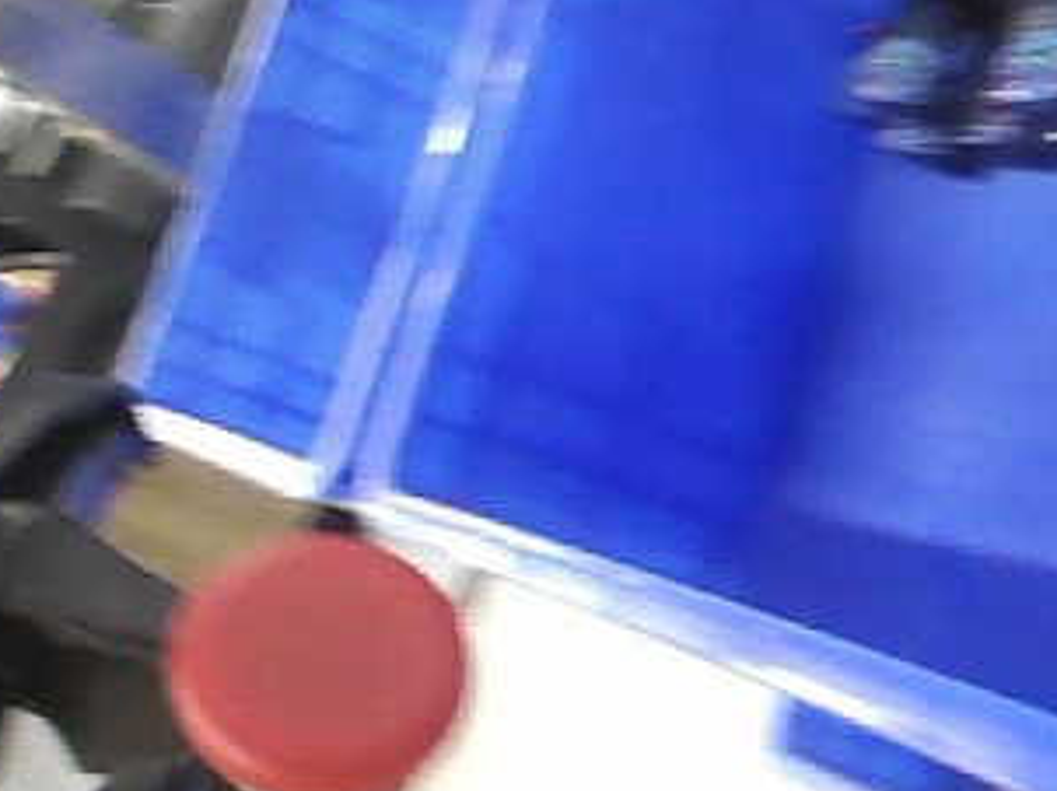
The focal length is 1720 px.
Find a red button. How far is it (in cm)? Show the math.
Pixel: (320, 649)
Edge pixels: (166, 668), (463, 668)
Apparent size = 463 - 166 = 297 px
True size: about 3.7 cm
Distance from the camera = focal length * true size / apparent size = 1720 * 3.7 / 297 = 21.4 cm
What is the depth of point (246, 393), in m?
1.006
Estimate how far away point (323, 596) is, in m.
0.225
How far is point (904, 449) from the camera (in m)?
0.625
